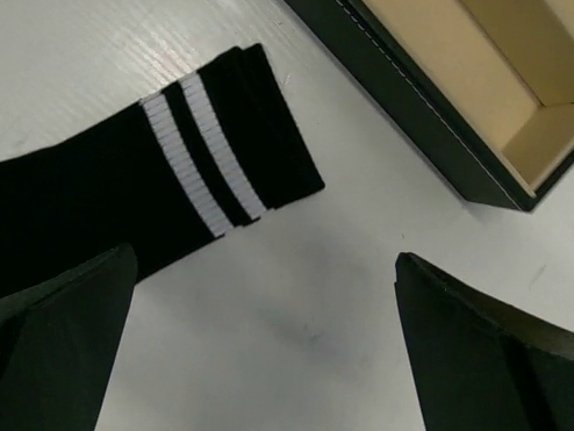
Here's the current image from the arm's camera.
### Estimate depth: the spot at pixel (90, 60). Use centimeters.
~20.1 centimeters

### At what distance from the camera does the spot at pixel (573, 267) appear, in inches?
~10.5 inches

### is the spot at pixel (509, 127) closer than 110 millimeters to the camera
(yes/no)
No

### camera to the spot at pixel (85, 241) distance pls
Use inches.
~8.2 inches

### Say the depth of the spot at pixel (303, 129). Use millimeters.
~224 millimeters

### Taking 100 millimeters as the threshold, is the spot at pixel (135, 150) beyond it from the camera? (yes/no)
Yes

